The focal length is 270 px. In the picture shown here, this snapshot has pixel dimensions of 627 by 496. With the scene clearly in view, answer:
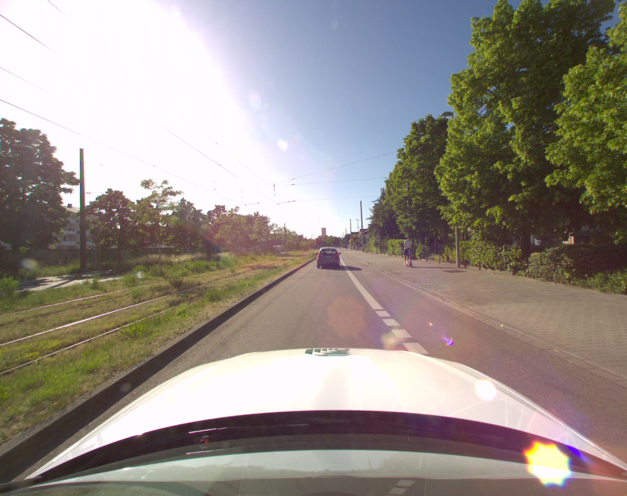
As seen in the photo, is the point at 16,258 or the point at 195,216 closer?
the point at 16,258

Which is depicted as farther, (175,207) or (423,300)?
(175,207)

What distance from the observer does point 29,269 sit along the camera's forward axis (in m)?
22.6

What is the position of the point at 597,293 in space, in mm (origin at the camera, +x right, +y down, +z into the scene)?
(7270, 1136, 6716)

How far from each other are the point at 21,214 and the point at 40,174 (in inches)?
136

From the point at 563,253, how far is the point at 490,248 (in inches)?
144

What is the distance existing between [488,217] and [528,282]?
2.55m

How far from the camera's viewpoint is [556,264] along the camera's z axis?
8646 millimetres

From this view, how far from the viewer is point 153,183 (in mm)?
17554

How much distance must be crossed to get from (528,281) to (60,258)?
40.9 metres

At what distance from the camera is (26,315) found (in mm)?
7636

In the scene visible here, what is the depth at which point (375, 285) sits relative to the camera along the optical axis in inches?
407

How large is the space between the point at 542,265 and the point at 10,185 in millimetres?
34097

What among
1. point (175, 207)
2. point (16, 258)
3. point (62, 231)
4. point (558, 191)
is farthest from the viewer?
point (62, 231)

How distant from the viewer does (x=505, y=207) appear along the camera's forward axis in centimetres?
893

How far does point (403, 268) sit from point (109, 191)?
118 ft

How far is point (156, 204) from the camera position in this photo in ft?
58.7

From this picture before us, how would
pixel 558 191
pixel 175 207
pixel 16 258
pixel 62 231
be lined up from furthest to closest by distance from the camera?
pixel 62 231 → pixel 16 258 → pixel 175 207 → pixel 558 191

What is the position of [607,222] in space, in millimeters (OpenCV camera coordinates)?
(8613, -737, 7639)

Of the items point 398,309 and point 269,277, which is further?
point 269,277

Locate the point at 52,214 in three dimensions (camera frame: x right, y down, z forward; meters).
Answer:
(-22.64, -2.91, 24.68)

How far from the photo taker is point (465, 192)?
11.5 m

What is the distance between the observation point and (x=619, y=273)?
22.0 ft
